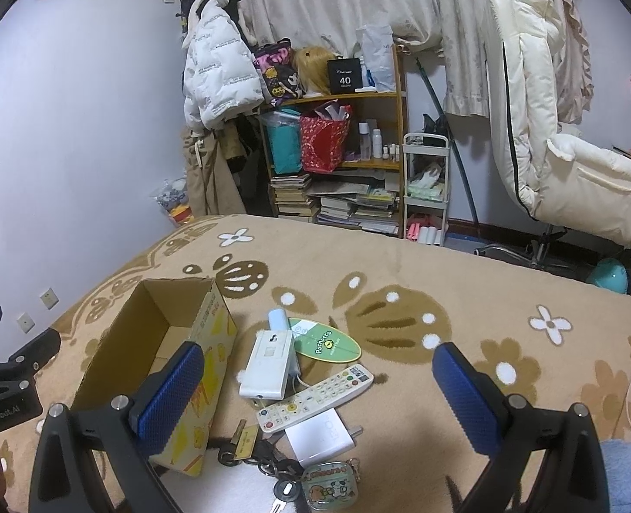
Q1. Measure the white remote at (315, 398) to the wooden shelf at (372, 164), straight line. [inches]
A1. 41.0 inches.

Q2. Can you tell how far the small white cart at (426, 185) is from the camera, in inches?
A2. 41.7 inches.

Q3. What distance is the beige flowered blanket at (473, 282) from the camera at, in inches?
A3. 16.8 inches.

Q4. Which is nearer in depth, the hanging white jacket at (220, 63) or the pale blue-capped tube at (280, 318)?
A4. The pale blue-capped tube.

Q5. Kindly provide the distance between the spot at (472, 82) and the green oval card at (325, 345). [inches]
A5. 44.0 inches.

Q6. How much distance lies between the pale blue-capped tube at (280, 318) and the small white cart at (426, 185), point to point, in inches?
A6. 37.3 inches.

